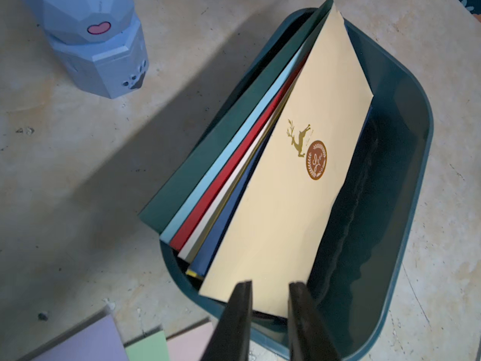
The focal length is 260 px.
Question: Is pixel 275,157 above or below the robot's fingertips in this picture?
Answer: above

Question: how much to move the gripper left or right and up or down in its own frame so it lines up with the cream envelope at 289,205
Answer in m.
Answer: 0.010m right, 0.026m down

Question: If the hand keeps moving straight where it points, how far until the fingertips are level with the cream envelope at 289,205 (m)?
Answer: 0.081m

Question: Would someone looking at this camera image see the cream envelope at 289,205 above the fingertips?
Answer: yes

